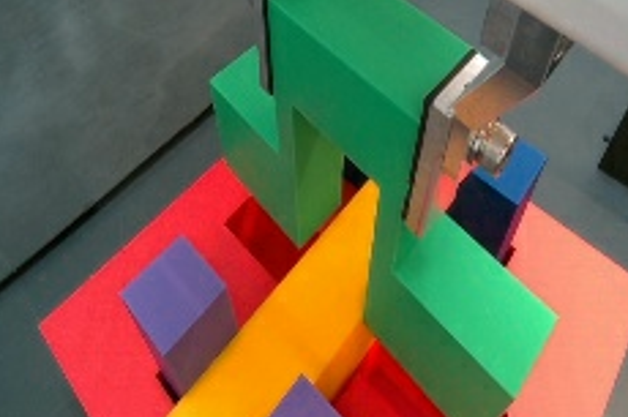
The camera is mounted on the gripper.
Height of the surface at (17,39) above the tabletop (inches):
3.3
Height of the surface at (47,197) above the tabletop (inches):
0.9
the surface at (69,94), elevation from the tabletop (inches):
2.1
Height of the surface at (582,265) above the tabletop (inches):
2.1
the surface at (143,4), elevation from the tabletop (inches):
2.7
